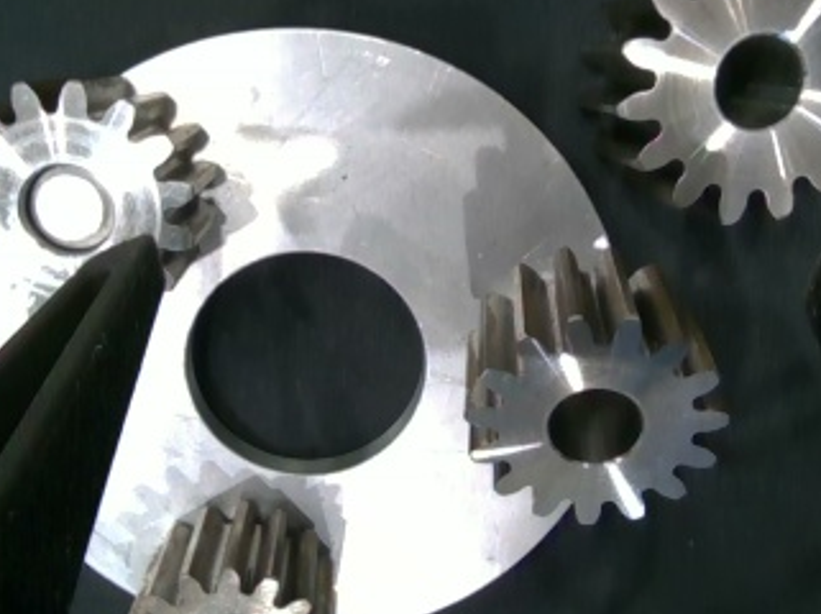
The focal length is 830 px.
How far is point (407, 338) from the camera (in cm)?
18.3
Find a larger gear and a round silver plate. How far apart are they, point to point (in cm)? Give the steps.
Larger gear: pixel (755, 72), depth ≈ 15.3 cm
Round silver plate: pixel (367, 144), depth ≈ 16.4 cm
Offset across the image ≈ 7.3 cm
Depth offset = 16.4 - 15.3 = 1.1 cm
Total distance = √(offset across the image² + depth offset²) = √(7.3² + 1.1²) = 7.4 cm
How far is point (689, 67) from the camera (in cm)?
14.3
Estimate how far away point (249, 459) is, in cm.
18.3
